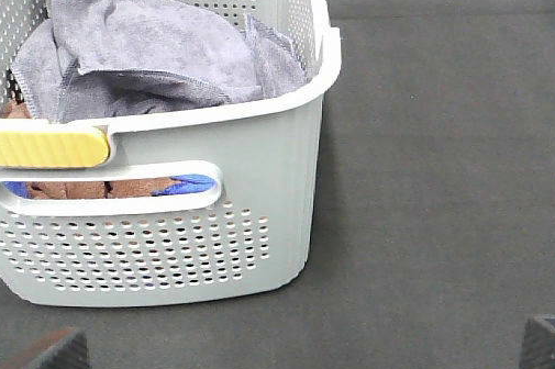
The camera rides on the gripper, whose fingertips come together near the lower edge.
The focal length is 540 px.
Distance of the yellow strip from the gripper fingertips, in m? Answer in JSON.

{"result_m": 0.201}

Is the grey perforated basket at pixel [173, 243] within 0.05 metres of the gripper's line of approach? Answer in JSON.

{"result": false}

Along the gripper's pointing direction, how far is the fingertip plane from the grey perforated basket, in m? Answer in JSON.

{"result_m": 0.216}

